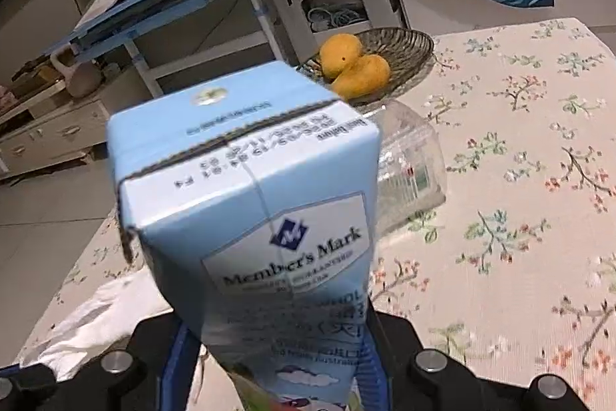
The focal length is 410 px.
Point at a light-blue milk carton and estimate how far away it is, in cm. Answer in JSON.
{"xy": [246, 178], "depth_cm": 6.2}
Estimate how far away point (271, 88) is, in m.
0.082
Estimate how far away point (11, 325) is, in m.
1.099
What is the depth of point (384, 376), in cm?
7.2
